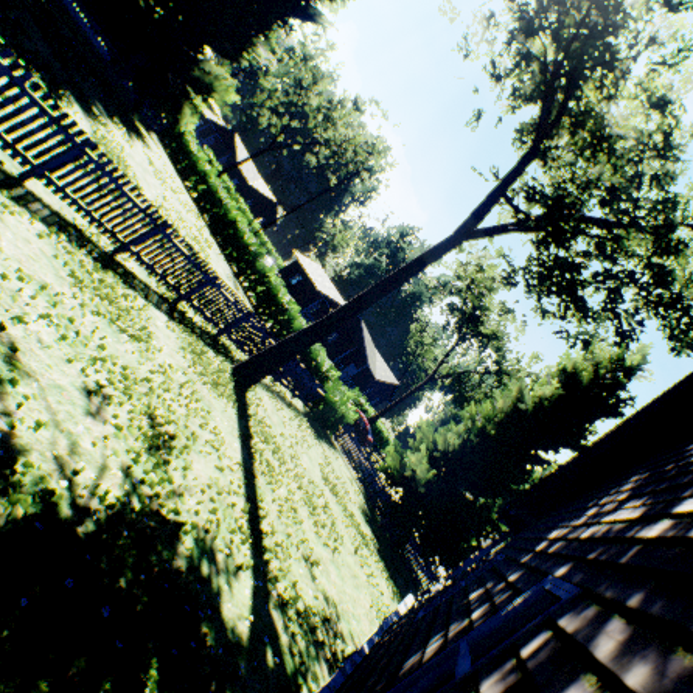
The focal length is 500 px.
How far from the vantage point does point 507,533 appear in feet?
47.0

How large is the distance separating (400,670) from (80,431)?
14.5 feet

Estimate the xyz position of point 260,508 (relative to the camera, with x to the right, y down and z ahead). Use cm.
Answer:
(-171, 329, 1050)

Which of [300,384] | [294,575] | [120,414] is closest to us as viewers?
[120,414]

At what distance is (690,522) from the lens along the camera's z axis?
7.81 ft

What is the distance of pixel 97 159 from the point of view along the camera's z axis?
9571 millimetres

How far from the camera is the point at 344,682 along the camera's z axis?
19.3 feet

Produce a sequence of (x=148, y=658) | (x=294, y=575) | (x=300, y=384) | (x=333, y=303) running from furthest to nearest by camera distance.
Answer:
(x=333, y=303), (x=300, y=384), (x=294, y=575), (x=148, y=658)

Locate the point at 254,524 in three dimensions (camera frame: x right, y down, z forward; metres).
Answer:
(-1.66, 3.26, 9.50)

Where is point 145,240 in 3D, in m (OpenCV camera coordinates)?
(-4.44, -2.40, 11.53)

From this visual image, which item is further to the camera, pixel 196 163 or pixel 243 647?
pixel 196 163

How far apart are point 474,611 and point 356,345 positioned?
51318 millimetres

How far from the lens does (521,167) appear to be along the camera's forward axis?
16488mm

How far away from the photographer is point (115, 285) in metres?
10.3

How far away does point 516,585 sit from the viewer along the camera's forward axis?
4.18m

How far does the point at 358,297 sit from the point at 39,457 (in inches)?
429

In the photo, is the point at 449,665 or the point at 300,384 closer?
the point at 449,665

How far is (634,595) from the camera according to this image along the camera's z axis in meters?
1.96

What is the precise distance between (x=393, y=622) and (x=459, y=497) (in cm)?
1359

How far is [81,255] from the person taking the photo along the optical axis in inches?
379

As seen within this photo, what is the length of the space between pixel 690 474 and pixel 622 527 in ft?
2.33

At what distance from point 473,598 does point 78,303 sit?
7225 millimetres

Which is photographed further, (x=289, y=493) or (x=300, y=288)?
(x=300, y=288)
